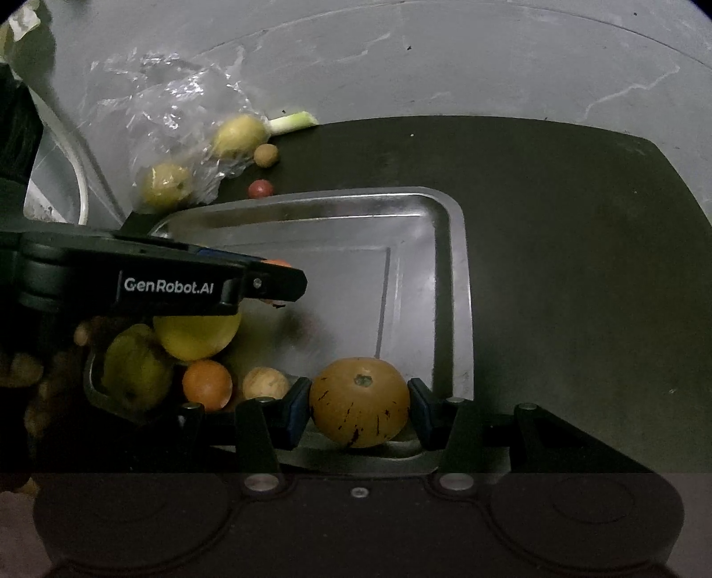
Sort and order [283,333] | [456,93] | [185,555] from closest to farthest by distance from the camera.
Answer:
[185,555] → [283,333] → [456,93]

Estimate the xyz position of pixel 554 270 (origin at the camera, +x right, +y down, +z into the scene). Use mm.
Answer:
(138, -25, 200)

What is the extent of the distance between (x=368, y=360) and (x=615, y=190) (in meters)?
0.287

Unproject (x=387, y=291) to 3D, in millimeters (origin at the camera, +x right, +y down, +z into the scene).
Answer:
(20, -10, 216)

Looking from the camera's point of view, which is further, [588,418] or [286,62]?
[286,62]

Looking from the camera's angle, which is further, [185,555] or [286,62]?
[286,62]

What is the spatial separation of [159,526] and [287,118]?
16.27 inches

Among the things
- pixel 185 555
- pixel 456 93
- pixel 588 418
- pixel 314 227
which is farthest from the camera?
pixel 456 93

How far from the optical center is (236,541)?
0.126 feet

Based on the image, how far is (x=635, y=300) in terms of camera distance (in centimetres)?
17.4

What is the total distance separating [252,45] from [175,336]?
1.068ft

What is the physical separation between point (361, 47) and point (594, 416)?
386 mm

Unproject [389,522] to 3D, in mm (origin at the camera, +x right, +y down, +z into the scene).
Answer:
(5, 34, 45)

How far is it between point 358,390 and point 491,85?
35.5cm

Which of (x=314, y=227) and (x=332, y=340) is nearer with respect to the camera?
(x=332, y=340)

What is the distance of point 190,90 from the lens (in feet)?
0.827

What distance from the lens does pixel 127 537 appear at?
0.107 feet

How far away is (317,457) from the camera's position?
15.7 cm

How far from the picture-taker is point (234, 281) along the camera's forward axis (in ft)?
0.395

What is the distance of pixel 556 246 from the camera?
210 millimetres

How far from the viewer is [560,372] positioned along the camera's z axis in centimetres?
16.6

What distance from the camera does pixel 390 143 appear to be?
1.010 ft

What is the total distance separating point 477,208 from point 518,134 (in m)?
0.136
